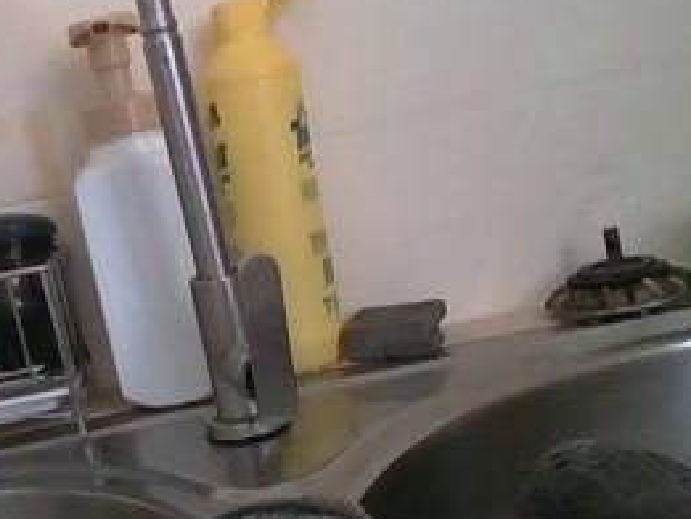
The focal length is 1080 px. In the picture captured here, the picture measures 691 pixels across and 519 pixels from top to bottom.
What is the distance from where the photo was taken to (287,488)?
0.400 m

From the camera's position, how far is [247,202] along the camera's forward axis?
1.712 feet

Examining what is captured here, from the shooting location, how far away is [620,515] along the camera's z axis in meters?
0.088

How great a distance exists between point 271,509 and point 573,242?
28.0 cm

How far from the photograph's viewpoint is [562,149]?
585mm

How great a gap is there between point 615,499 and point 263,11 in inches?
18.40

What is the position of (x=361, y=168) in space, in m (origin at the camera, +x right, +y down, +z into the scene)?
(0.006, -0.046, 0.568)

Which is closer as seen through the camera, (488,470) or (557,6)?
(488,470)

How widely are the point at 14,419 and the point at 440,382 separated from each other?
201 millimetres

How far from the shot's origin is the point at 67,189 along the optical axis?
0.547 meters

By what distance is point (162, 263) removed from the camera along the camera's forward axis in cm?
49.7

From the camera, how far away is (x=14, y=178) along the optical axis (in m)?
0.544

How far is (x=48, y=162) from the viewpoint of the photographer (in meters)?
0.545

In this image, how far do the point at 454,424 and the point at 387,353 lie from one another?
0.295 feet

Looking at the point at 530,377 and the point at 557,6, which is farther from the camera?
the point at 557,6

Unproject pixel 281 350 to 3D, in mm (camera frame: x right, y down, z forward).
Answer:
(-27, 38, 443)

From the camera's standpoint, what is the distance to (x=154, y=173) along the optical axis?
492 millimetres

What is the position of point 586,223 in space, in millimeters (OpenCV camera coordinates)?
(123, -17, 592)
